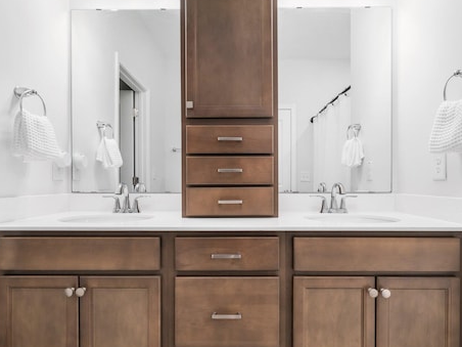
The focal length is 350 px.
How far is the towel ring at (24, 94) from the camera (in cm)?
154.3
